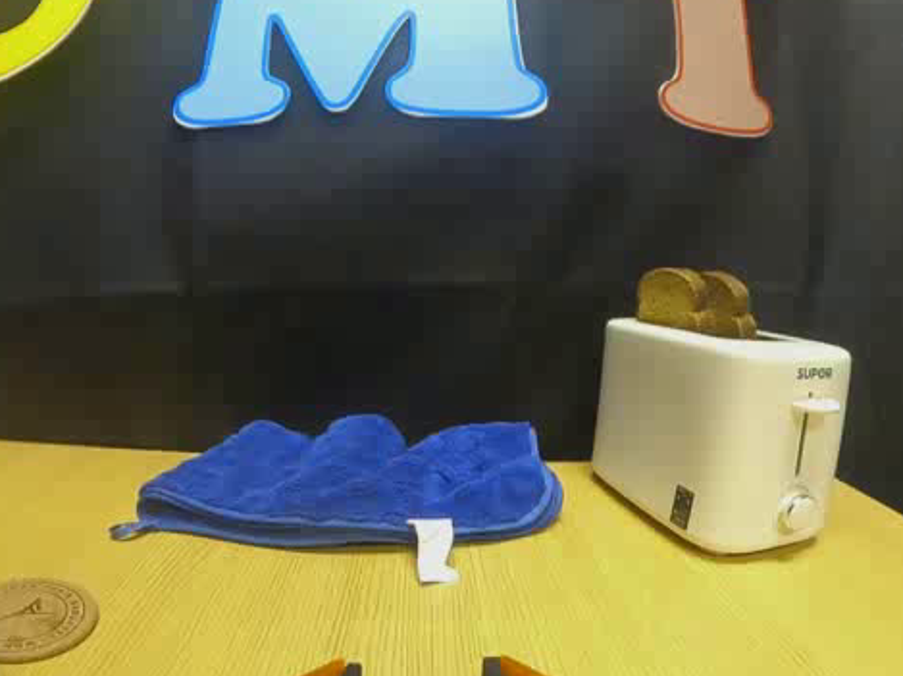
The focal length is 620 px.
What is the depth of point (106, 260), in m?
0.597
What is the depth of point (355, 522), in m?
0.382
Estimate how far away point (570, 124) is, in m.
0.592
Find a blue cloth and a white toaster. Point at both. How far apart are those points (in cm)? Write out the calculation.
Blue cloth: pixel (283, 488), depth ≈ 41.5 cm
White toaster: pixel (721, 411), depth ≈ 37.1 cm
Offset across the image ≈ 29.6 cm
Depth offset = 41.5 - 37.1 = 4.4 cm
Straight-line distance = sqrt(offset across the image^2 + depth offset^2) = sqrt(29.6^2 + 4.4^2) = 29.9 cm
